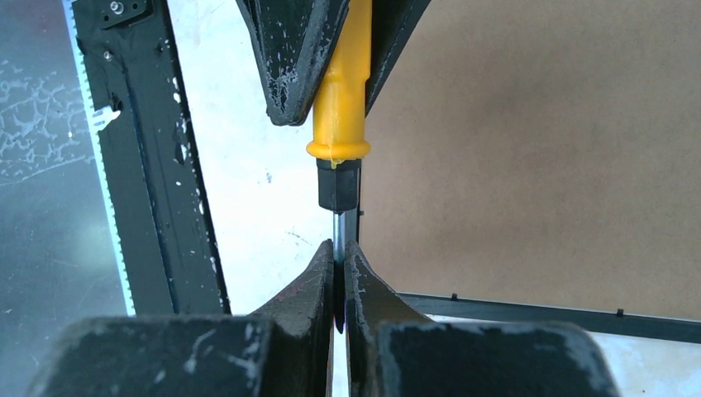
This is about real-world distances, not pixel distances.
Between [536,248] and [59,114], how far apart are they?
54.9 centimetres

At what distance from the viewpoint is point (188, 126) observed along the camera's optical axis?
393mm

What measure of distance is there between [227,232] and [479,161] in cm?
26.7

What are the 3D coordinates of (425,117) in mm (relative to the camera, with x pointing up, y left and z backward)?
(76, -68, -326)

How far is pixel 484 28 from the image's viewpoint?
31.1 centimetres

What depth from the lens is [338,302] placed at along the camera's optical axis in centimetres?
12.7

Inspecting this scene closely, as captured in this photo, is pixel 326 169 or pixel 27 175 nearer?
pixel 326 169

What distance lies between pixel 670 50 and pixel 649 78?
25mm

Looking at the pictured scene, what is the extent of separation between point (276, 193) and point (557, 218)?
0.866ft

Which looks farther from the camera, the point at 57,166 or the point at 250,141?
the point at 57,166

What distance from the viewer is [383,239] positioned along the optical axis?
339mm

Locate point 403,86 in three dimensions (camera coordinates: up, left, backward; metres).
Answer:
(0.106, -0.049, -0.330)

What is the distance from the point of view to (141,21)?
0.399 metres

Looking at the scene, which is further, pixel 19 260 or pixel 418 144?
pixel 19 260

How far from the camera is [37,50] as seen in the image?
1.420 feet

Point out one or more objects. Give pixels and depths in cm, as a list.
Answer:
- yellow handle [340, 100]: 9.8 cm

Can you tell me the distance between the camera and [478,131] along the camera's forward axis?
1.034 feet

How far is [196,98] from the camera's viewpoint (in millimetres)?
390
